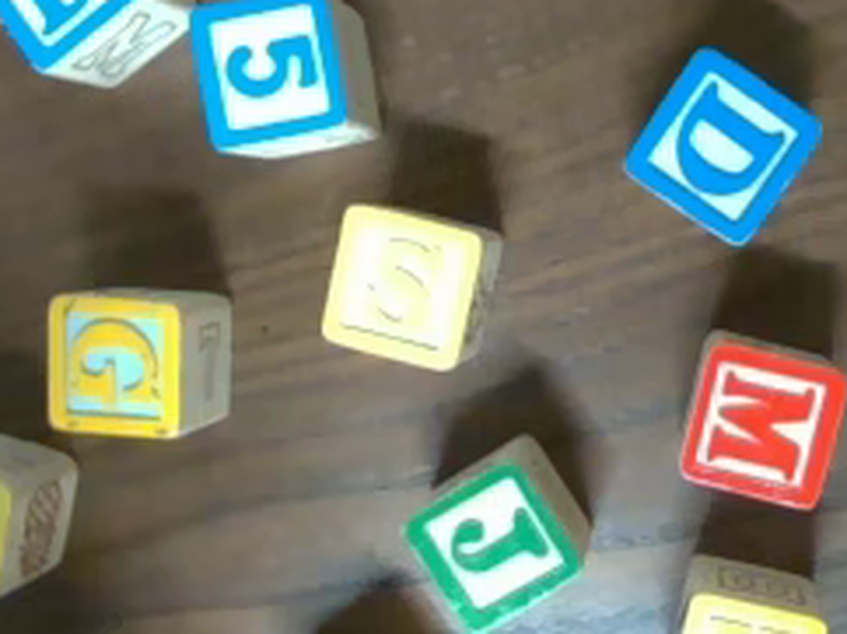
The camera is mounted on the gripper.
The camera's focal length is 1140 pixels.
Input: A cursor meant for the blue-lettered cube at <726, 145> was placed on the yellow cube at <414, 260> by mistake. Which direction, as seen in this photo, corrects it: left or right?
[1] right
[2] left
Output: [1]
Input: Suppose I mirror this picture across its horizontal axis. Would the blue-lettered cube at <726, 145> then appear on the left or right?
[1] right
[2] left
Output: [1]
